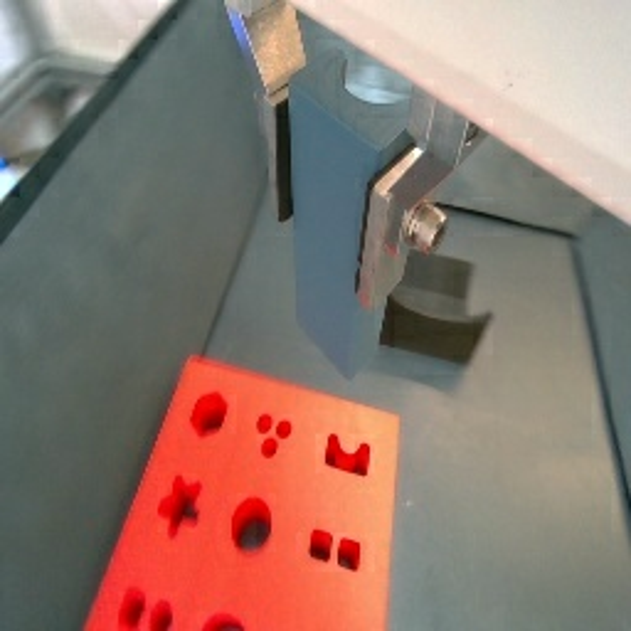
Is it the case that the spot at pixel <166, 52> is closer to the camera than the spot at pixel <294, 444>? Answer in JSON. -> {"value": false}
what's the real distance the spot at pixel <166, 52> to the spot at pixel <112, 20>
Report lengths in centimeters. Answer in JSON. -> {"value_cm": 43.5}
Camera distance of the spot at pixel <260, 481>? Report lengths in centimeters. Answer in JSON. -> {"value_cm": 35.9}
